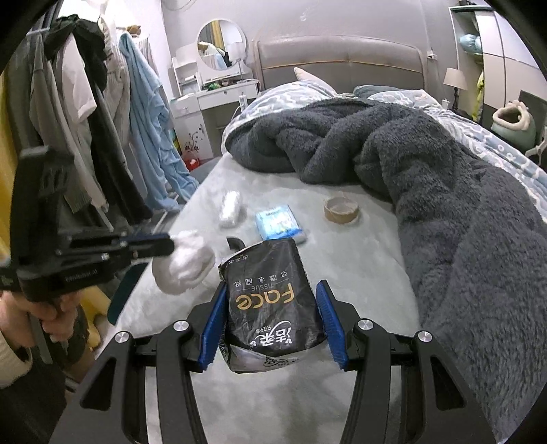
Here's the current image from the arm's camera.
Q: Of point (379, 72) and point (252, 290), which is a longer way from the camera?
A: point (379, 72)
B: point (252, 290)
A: A
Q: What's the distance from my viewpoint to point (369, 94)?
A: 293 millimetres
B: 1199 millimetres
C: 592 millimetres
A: B
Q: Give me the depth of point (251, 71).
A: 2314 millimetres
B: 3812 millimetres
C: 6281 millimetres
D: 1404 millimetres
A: D
